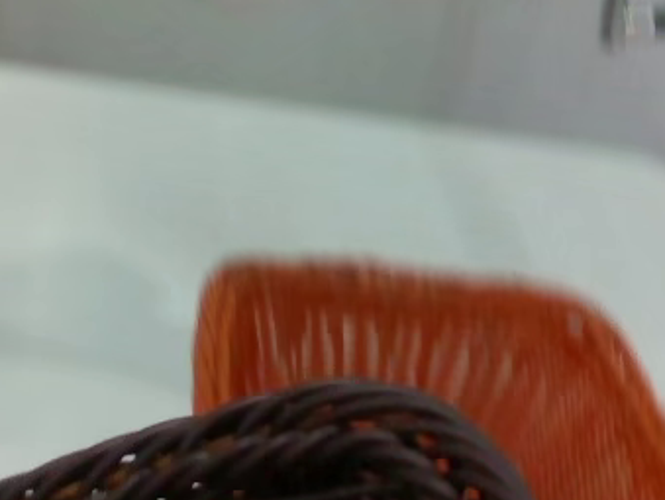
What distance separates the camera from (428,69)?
3.824 ft

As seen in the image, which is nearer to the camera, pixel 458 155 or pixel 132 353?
pixel 132 353

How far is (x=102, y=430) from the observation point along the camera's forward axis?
543mm

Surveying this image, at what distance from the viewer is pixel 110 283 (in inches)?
25.95

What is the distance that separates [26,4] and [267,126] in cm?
41.8

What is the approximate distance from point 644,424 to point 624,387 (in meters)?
0.03

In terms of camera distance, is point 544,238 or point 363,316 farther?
point 544,238

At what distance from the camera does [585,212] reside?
2.944 feet

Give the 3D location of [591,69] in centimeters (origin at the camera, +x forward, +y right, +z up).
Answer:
(105.5, 22.4, 15.6)

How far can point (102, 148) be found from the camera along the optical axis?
2.669ft

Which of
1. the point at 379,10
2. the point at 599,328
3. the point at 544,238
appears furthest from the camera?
the point at 379,10

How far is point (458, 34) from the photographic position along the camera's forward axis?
112.9cm

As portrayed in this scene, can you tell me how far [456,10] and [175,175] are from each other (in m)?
0.43

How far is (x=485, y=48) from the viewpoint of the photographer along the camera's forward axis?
3.665ft

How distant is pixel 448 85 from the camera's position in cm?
115.2

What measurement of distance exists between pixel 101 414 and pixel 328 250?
241 mm

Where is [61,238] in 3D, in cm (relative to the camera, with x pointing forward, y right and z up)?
(69.2, -15.9, 0.7)

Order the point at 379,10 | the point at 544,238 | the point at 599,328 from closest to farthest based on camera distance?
the point at 599,328 < the point at 544,238 < the point at 379,10

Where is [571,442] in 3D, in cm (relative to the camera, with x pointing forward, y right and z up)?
(54.9, 11.0, -8.9)

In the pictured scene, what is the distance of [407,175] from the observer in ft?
2.92

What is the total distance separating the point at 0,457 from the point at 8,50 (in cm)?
80.5

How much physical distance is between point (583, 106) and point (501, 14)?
11.6cm

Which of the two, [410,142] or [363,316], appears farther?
[410,142]
